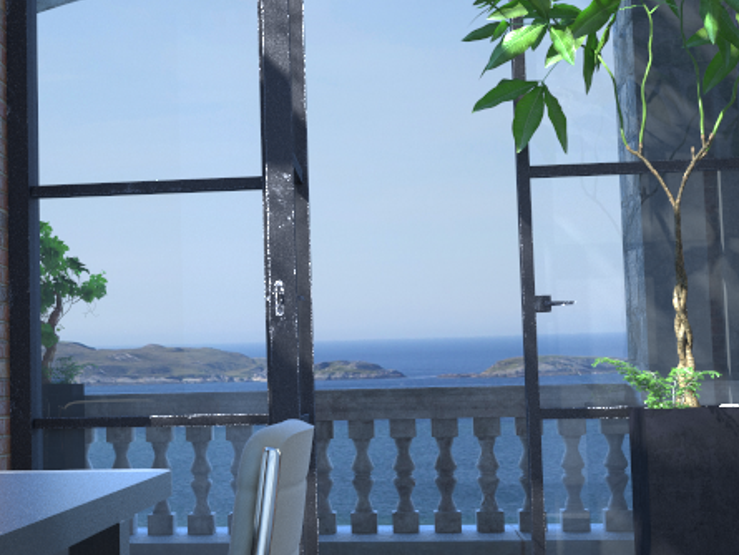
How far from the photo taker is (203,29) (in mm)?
5266

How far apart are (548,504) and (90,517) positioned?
126 inches

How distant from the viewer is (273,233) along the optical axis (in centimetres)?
436

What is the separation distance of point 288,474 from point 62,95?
364 cm

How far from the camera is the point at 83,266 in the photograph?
5.21 meters

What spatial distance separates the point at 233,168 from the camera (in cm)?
523

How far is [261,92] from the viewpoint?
516cm

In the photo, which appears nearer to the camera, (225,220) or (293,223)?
(293,223)

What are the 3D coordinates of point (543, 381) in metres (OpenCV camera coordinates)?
(0.59, 0.35, 5.15)

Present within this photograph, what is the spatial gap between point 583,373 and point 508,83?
102cm

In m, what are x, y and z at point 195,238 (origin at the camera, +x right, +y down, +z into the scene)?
(-0.62, -0.14, 5.21)

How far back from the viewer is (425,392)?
845 cm

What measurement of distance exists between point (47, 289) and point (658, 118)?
222 cm

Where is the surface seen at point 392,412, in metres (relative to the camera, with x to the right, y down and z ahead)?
(0.13, 0.77, 8.48)

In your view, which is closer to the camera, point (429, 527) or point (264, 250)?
point (264, 250)

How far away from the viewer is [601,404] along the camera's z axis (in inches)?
202

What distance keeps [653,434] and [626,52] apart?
1476 millimetres

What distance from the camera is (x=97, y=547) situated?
109 inches

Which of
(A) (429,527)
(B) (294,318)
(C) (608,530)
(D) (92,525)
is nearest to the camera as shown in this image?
(D) (92,525)

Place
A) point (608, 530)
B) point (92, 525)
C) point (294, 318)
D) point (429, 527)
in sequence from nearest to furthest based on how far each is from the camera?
point (92, 525)
point (294, 318)
point (608, 530)
point (429, 527)

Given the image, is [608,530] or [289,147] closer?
[289,147]

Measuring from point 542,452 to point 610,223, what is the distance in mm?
820

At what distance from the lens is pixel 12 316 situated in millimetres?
5121
